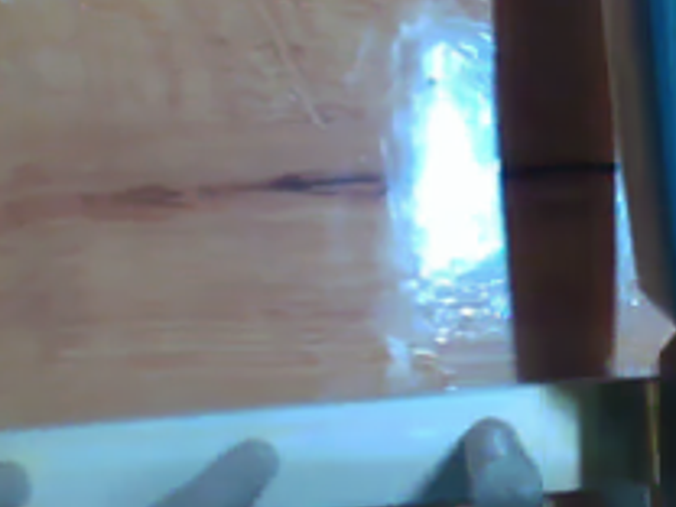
**For this image, determine the depth of the surface at [599, 69]. Answer in cm.**
Looks like 28.1 centimetres.

**Measure how far the surface at [258, 144] and the surface at [599, 69] are from each other. Answer in cm.**
That's roughly 6.7 centimetres.

**At what distance from the camera does the surface at [177, 69] appear in cm?**
It's roughly 28.5 centimetres from the lens.

**How far off is the surface at [157, 27] from the surface at [177, 398] in cm?**
I'd say 7.1 centimetres.

**For this image, determine the depth of the surface at [498, 11]. Answer in cm.**
Approximately 28.3 centimetres.

**The surface at [498, 11] is how far from the surface at [375, 303] in cm?**
About 6.1 centimetres, straight-line.

**is the surface at [177, 398] further away than 48 centimetres from cam**
No.

**what is distance of the surface at [157, 27] to the camera
Answer in cm.**
28.6 centimetres.

